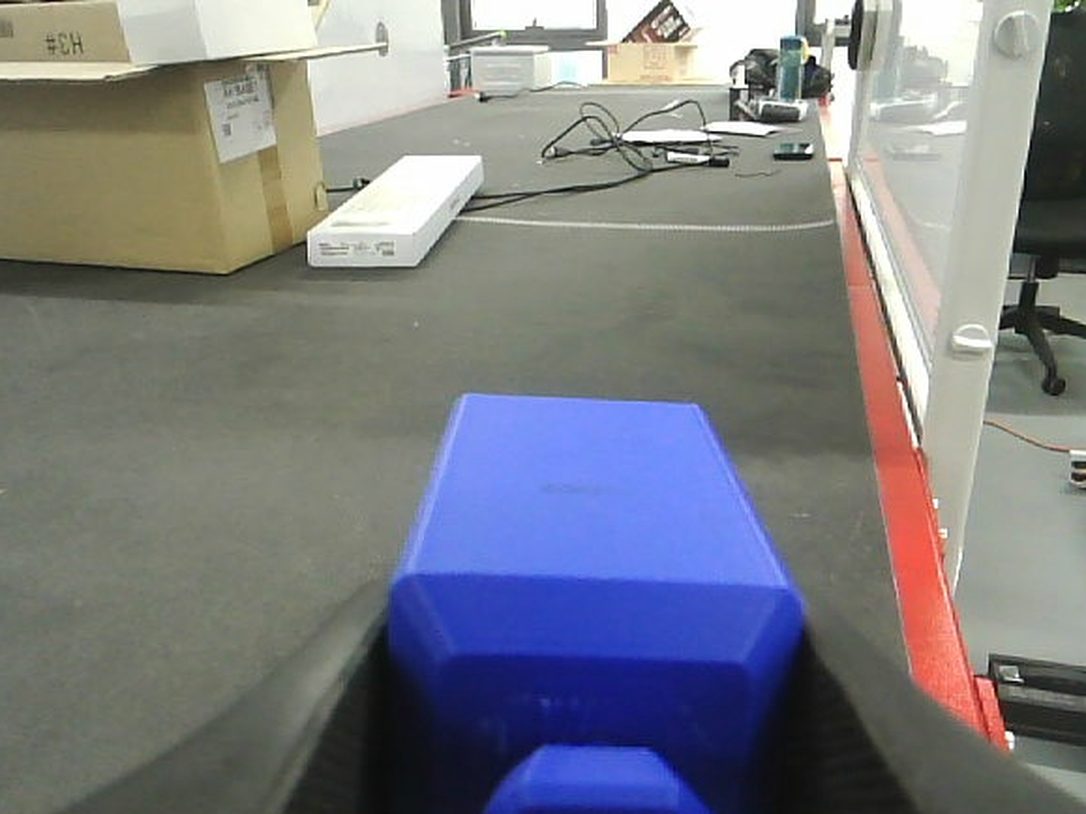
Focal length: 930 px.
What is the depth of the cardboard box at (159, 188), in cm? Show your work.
Actual size ~ 25.1 cm
Opposite edges: (159, 68), (159, 269)
Size in pixels = 269 - 68 = 201 px
Depth = focal length * actual size / size in pixels = 930 * 25.1 / 201 = 116.1 cm
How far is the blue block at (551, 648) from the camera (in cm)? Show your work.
Actual size ~ 4.4 cm
Opposite edges: (391, 648), (796, 648)
Size in pixels = 796 - 391 = 405 px
Depth = focal length * actual size / size in pixels = 930 * 4.4 / 405 = 10.1 cm
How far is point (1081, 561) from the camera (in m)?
2.010
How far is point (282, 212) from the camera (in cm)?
127.6
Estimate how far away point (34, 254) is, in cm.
123.6
